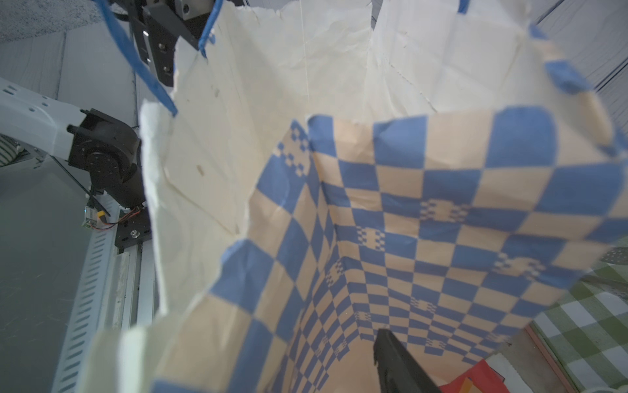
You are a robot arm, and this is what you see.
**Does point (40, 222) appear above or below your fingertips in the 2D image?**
Above.

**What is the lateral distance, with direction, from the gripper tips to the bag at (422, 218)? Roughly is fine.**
4cm right.

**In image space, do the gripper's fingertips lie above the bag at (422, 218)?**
No.

